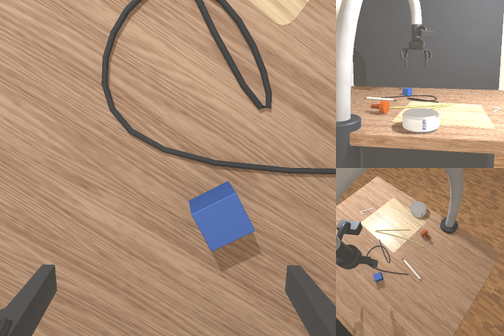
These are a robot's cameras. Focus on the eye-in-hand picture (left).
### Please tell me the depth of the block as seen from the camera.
22.3 cm

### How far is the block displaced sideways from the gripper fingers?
right: 3.3 cm

